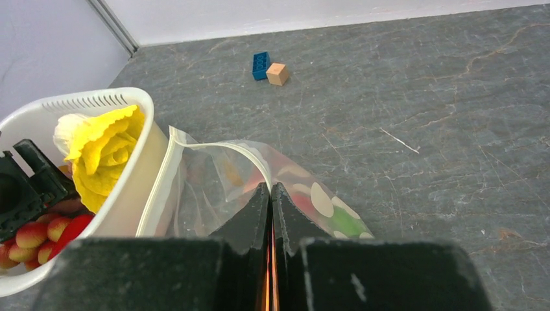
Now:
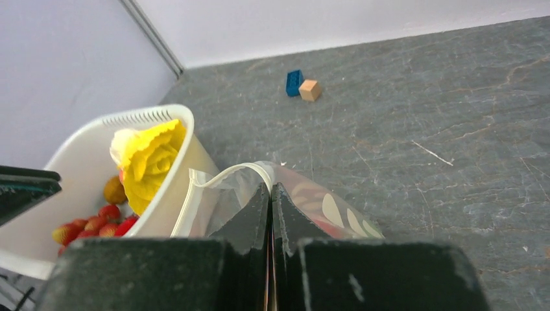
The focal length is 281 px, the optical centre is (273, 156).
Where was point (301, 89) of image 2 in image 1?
[268, 72]
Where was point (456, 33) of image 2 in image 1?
[420, 20]
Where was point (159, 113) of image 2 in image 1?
[112, 97]
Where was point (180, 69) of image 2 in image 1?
[134, 47]
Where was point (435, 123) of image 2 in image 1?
[402, 111]
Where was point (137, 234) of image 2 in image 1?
[94, 233]
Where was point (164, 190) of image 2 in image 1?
[122, 185]
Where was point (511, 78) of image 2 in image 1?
[470, 68]
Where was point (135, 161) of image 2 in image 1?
[86, 152]
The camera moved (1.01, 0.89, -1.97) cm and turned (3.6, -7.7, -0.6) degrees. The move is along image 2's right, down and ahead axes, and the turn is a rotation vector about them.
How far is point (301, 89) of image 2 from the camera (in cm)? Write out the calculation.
In image 1: (268, 72)
Lens distortion: small
Corrected for the turn = (268, 72) rotated by (-3.6, 7.7, 0.6) degrees = (306, 91)
Parallax in x = 306 − 301 = 5 px, too small to triangulate
Estimated depth ≈ 56.6 cm
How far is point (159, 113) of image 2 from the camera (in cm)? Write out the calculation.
In image 1: (112, 97)
Lens distortion: small
Corrected for the turn = (112, 97) rotated by (-3.6, 7.7, 0.6) degrees = (161, 117)
Parallax in y = 117 − 113 = 4 px, too small to triangulate
Estimated depth ≈ 47.8 cm
